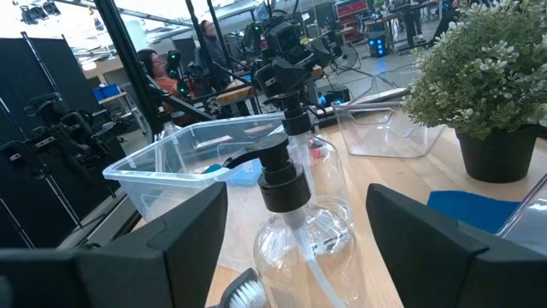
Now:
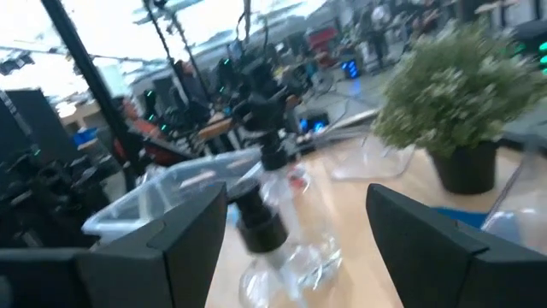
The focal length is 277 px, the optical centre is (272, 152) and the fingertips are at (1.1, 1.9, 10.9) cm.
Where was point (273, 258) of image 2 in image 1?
[291, 219]
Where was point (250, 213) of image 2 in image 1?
[274, 170]
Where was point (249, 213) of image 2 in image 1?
[272, 169]
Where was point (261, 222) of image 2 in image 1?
[284, 181]
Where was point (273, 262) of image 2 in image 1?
[291, 222]
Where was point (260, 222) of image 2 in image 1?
[282, 180]
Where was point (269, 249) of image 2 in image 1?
[289, 209]
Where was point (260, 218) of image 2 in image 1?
[283, 176]
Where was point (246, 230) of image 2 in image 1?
[267, 187]
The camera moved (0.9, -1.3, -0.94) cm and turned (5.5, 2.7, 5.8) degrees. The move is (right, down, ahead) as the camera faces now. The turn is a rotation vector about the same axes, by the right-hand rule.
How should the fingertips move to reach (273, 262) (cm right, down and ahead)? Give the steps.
Match in image 1: (291, 222)
Lens distortion: small
With the camera's turn undone = (291, 222) rotated by (-5.5, -2.7, -5.8) degrees = (287, 249)
Shift in x = 287 − 273 = 14 px
Pixels from centre = 287 − 272 = 15 px
Depth = (focal length × move right − pixels from centre × move ahead) / shift = (277 × 0.9 − 15 × (-0.94)) / 14 = (249.3 − (-14.1)) / 14 = 263.4 / 14 = 18.8 cm
Right of the camera = (x − centre x) × depth / focal length = (273 − 272) × 18.8 / 277 = 0.1 cm
Down from the camera = (y − centre y) × depth / focal length = (262 − 152) × 18.8 / 277 = 7.5 cm
From the fingertips = (right, down, depth) − fingertips = (0.1, 7.5, 18.8) − (1.1, 1.9, 10.9) = (-1.0, 5.6, 7.9) cm
Is that point where the fingertips would close? no
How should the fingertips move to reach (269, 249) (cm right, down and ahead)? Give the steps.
Match in image 1: (289, 209)
Lens distortion: small
With the camera's turn undone = (289, 209) rotated by (-5.5, -2.7, -5.8) degrees = (283, 236)
Shift in x = 283 − 269 = 14 px
Pixels from centre = 283 − 272 = 11 px
Depth = (focal length × move right − pixels from centre × move ahead) / shift = (277 × 0.9 − 11 × (-0.94)) / 14 = (249.3 − (-10.34)) / 14 = 259.64 / 14 = 18.5 cm
Right of the camera = (x − centre x) × depth / focal length = (269 − 272) × 18.5 / 277 = -0.2 cm
Down from the camera = (y − centre y) × depth / focal length = (249 − 152) × 18.5 / 277 = 6.5 cm
From the fingertips = (right, down, depth) − fingertips = (-0.2, 6.5, 18.5) − (1.1, 1.9, 10.9) = (-1.3, 4.6, 7.6) cm
Is that point where the fingertips would close? no
